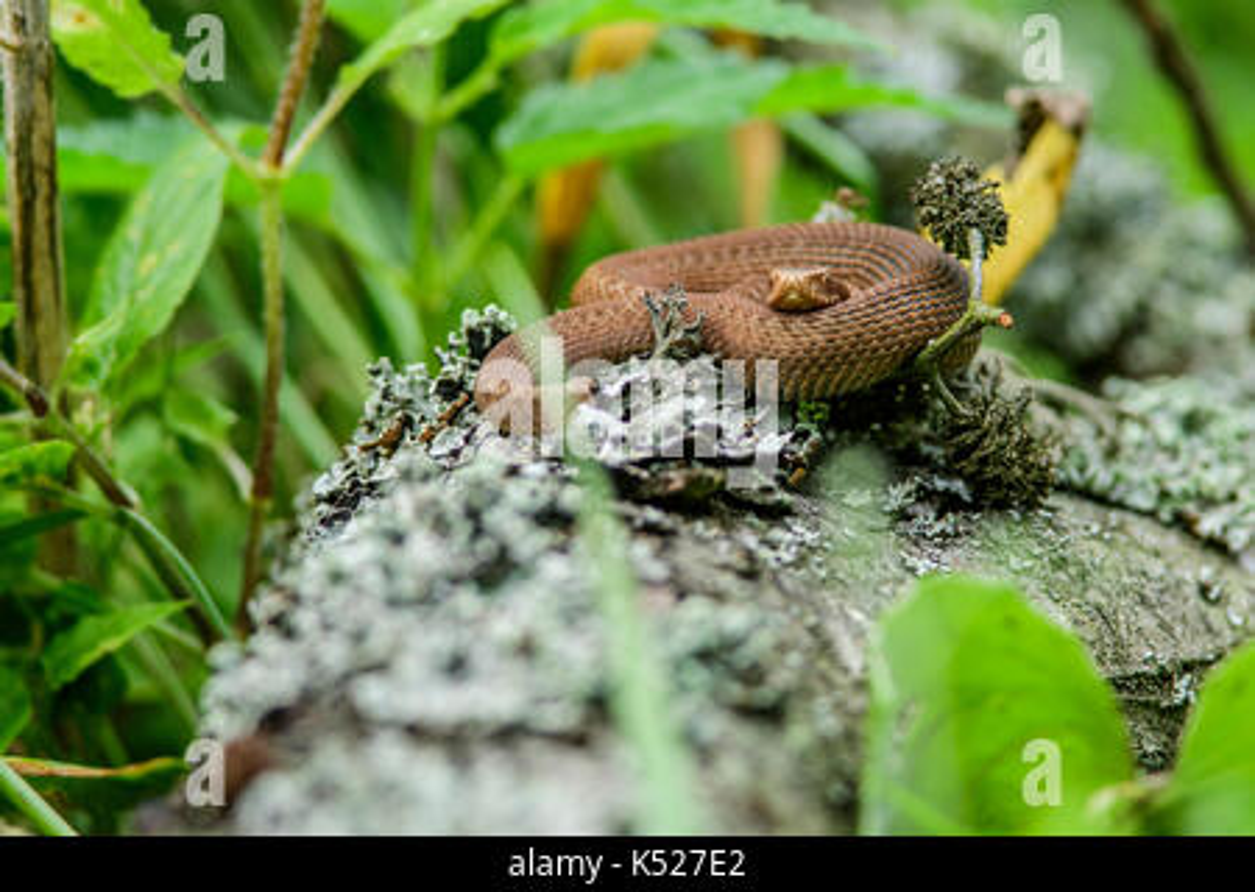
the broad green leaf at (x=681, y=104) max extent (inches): 5.4
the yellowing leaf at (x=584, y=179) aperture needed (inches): 1.3
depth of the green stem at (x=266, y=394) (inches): 18.2
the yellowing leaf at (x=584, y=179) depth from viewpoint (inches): 26.1
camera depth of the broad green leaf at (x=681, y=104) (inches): 20.7
